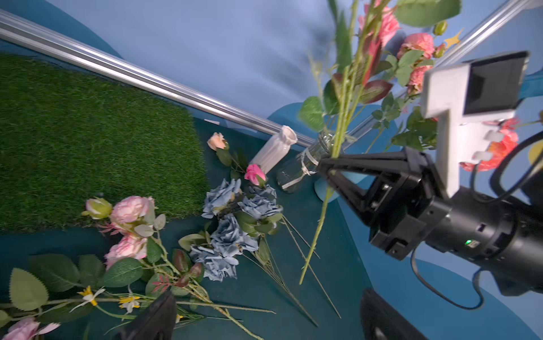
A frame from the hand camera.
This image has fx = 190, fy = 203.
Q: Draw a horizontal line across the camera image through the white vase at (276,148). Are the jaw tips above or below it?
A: below
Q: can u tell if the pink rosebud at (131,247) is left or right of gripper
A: left
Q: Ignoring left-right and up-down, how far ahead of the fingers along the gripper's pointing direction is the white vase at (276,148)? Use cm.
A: 40.0cm
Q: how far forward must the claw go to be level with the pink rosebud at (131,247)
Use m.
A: 0.150m
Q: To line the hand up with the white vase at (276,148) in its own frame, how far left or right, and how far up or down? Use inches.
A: right: 0.8in, down: 2.1in
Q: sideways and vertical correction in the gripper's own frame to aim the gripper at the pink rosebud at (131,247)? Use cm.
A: left: 20.3cm, down: 11.8cm
